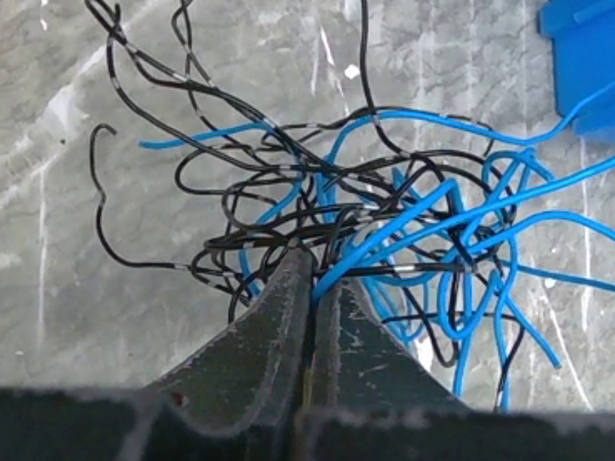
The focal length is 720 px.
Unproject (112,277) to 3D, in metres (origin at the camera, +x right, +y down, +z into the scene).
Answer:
(-0.068, 0.016, 0.259)

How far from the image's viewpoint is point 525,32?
14.12 inches

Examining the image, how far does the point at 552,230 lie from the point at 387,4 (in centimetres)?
13.8

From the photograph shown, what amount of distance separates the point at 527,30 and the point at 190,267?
0.708 ft

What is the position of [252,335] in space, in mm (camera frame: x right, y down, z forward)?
(-7, 14, 100)

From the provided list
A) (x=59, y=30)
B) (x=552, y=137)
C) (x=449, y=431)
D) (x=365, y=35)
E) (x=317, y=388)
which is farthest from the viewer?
(x=552, y=137)

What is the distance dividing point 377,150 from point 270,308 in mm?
209

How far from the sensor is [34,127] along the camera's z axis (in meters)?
0.25

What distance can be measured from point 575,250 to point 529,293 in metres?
0.04

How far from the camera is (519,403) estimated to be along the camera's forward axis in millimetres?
333

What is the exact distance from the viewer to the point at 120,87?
0.875ft

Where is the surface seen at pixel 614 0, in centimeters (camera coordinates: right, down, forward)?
(14.1, -10.6, 31.6)

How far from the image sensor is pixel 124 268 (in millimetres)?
261

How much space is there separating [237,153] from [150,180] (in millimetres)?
36

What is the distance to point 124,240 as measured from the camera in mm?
262

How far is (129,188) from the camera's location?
0.27m

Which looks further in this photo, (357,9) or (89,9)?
(357,9)

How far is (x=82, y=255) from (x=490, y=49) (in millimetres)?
215

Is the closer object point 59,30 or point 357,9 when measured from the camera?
point 59,30

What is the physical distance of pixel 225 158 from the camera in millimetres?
278

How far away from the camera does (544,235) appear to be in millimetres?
350

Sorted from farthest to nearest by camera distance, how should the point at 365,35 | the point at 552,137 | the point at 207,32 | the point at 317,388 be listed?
1. the point at 552,137
2. the point at 365,35
3. the point at 207,32
4. the point at 317,388
